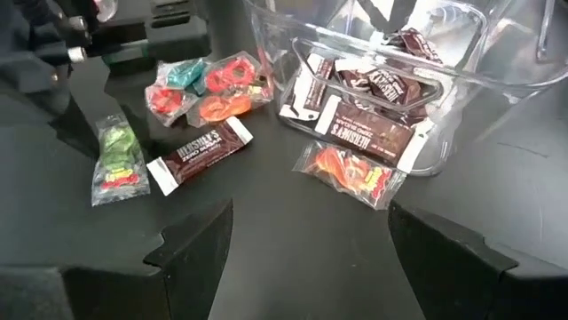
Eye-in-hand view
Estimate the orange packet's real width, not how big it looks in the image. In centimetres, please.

2.9 centimeters.

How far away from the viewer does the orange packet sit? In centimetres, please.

20.8 centimeters.

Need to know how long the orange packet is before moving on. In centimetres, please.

7.4 centimeters.

